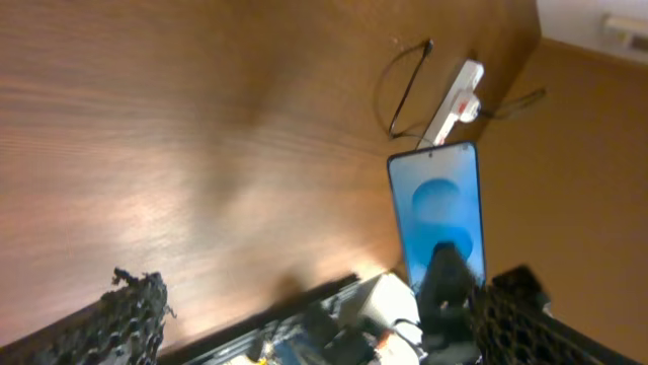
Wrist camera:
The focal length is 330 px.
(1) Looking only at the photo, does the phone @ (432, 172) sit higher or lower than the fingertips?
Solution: higher
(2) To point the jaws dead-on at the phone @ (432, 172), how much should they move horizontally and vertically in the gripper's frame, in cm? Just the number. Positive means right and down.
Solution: [10.2, 5.5]
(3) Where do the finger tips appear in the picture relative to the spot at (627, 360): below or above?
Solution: above
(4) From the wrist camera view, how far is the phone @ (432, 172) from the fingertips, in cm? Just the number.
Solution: 24.2
